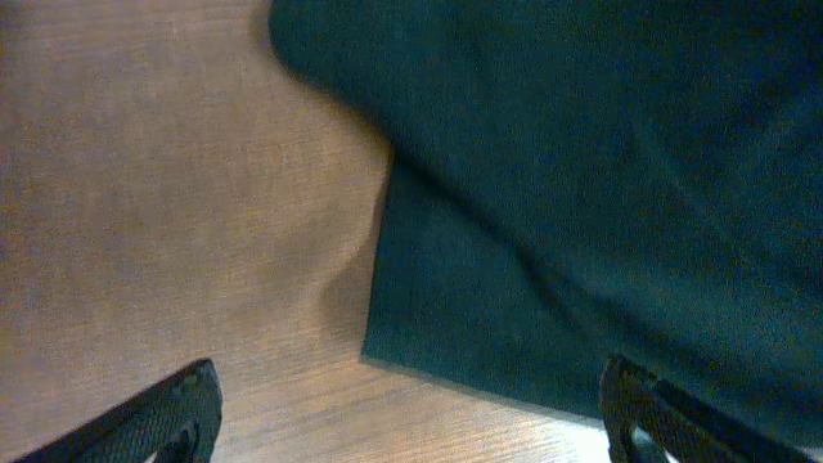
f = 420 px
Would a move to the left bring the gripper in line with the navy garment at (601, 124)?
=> No.
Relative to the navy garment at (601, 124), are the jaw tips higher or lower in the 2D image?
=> Lower.
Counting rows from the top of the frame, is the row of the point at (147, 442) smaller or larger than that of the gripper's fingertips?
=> Larger.
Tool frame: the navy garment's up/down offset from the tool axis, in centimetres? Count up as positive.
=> 3.5
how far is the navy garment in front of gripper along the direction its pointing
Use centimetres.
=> 11.2
